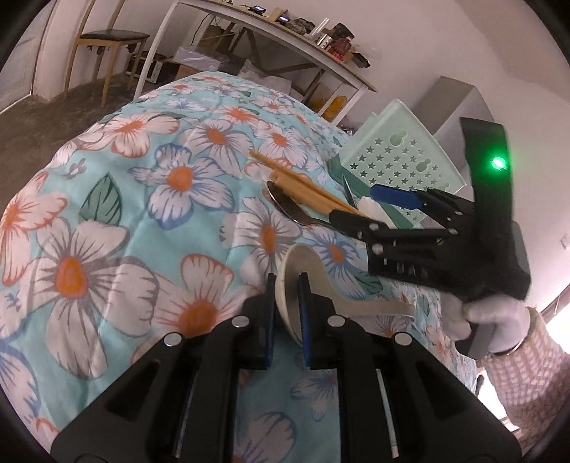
Question: what depth is the spot at 303,185 at
(in centimeters) Tell me briefly.
Answer: 18.0 centimeters, roughly.

Question: Give me the range from the camera to the spot at 452,107. (in centimeters) Tell me briefly.
Answer: About 133.9 centimeters from the camera.

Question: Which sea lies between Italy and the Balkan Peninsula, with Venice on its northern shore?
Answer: The Adriatic Sea.

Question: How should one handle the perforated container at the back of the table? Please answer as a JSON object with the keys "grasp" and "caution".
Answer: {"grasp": "Hold it firmly by the rim or opposite sides", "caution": "Keep it level and avoid squeezing the perforated walls"}

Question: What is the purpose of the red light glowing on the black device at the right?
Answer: The light is green; its purpose is unclear.

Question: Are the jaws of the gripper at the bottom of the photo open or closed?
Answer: The jaws are mostly closed, with only a narrow gap between them.

